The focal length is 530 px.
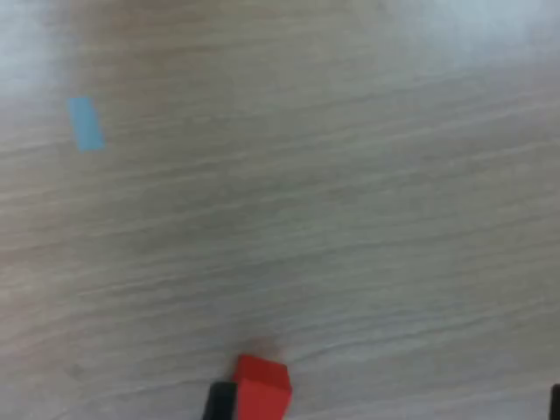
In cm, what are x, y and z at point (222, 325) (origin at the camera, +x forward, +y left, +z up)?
(26.8, 2.8, -5.7)

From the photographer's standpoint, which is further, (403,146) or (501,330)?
(501,330)

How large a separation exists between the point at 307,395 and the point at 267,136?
0.447ft

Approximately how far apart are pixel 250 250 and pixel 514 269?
13.7cm

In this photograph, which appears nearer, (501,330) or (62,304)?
(62,304)

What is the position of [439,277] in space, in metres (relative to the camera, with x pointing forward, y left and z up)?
(0.276, -0.082, -0.034)

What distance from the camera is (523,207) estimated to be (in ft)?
0.895

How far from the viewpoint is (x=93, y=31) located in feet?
0.768

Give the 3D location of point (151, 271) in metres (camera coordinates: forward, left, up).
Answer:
(0.258, 0.061, -0.029)

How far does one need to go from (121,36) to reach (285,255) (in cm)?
12.5

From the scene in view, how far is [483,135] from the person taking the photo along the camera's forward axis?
0.862 feet

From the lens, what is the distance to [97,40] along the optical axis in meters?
0.235

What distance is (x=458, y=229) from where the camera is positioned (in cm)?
27.1

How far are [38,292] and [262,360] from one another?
11.3cm

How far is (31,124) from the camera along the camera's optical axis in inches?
9.40

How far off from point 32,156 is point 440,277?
0.205 metres

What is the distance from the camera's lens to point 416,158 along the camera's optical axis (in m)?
0.261

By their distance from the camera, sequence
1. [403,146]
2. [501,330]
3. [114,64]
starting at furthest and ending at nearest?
[501,330] > [403,146] > [114,64]

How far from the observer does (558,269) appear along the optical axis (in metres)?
0.282

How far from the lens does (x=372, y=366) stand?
11.09 inches

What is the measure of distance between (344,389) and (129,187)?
0.151 m

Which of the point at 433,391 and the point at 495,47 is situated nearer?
the point at 495,47

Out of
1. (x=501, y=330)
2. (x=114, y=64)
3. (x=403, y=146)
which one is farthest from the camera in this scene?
(x=501, y=330)
